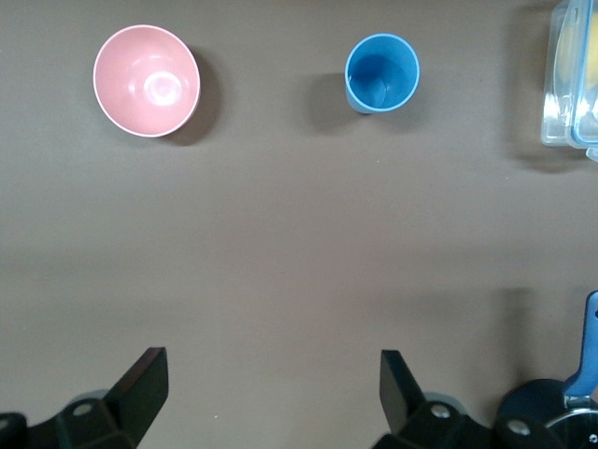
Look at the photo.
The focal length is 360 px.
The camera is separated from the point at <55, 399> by 58 centimetres.
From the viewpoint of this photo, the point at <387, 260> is 54 centimetres away.
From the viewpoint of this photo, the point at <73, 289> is 55 centimetres away.
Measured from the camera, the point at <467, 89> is 51 centimetres away.
